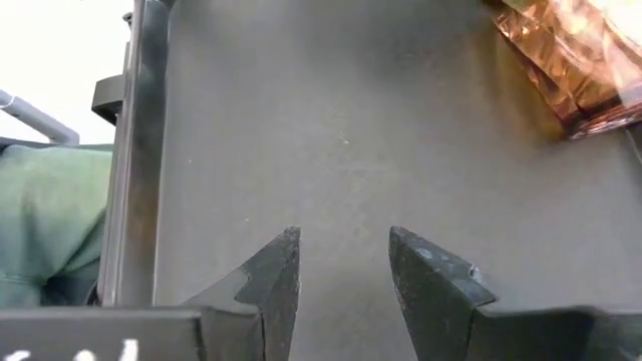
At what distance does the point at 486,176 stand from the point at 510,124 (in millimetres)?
44

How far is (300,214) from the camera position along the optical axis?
0.218 meters

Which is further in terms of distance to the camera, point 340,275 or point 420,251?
point 340,275

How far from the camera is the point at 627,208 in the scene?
19.5 centimetres

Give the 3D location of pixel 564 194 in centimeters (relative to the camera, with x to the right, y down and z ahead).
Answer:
(15.4, 0.7, 20.2)

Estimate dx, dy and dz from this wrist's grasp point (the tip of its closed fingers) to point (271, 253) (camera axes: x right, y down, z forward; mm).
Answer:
(-22, -1, -28)

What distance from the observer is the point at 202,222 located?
0.735 ft

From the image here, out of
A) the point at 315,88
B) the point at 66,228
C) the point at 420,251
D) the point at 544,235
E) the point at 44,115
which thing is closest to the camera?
the point at 420,251

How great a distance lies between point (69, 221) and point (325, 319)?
0.480 meters

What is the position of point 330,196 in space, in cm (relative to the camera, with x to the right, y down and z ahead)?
(0.8, 0.9, 21.9)

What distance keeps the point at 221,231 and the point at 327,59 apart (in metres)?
0.154

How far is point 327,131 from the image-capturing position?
0.236 m

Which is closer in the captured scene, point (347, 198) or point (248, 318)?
point (248, 318)

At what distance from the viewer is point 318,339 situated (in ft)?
0.627

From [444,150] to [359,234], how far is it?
0.082m

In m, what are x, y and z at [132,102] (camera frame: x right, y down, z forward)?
(-0.142, -0.062, 0.247)

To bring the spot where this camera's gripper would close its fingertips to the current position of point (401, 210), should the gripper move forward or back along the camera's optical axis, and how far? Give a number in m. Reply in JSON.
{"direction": "forward", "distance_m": 0.101}

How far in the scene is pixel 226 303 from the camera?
5.8 centimetres

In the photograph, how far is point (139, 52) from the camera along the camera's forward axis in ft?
0.869

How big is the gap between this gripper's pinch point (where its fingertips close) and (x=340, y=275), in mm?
100

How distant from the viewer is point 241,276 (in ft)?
0.226

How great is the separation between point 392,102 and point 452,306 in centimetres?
19.2

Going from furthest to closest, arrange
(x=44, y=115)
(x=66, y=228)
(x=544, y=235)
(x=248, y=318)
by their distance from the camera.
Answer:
(x=44, y=115), (x=66, y=228), (x=544, y=235), (x=248, y=318)

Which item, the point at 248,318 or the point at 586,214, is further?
the point at 586,214

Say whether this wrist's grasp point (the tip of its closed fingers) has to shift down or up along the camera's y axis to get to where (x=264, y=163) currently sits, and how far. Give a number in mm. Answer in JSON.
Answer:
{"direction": "up", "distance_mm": 32}

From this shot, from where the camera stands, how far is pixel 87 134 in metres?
0.811

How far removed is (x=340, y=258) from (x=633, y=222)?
0.176m
